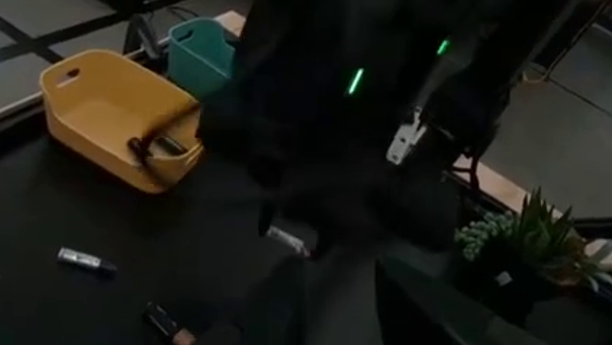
How much farther the spot at pixel (606, 131) is than the spot at pixel (238, 197) from the camera: 123.5 inches.
As the crow flies, the spot at pixel (68, 86) to the spot at pixel (94, 92) is 1.3 inches.
When the spot at pixel (68, 86) and the spot at pixel (608, 181) are compared by distance to the camera, the closer is the spot at pixel (68, 86).
In this image, the depth of the spot at pixel (94, 92) is roughly 19.1 inches.
The estimated depth of the spot at pixel (102, 193) from the camera is 16.7 inches.
